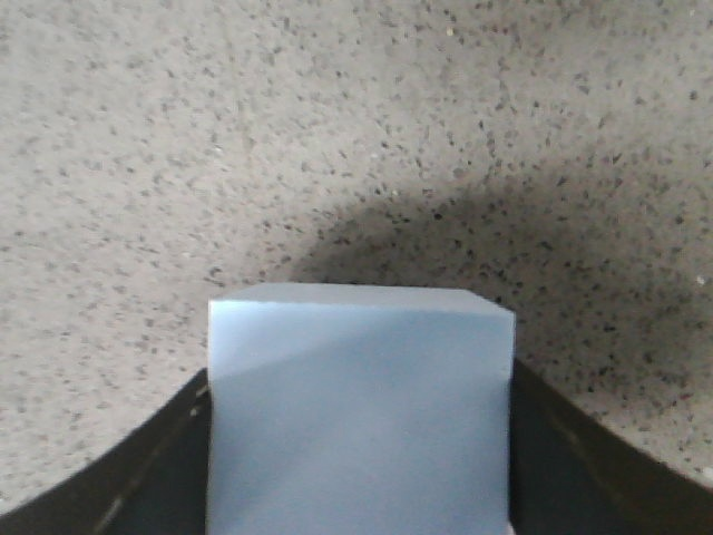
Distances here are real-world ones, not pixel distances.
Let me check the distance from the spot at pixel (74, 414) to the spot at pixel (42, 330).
about 0.030 meters
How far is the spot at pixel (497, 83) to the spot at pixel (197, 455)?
about 0.133 meters
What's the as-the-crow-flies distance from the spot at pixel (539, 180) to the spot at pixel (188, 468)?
about 0.127 meters
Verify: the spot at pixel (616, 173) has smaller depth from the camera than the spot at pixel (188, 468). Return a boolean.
false
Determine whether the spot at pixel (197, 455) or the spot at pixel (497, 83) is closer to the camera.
the spot at pixel (197, 455)
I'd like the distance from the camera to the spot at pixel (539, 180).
about 0.167 meters
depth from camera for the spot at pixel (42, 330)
about 0.186 meters
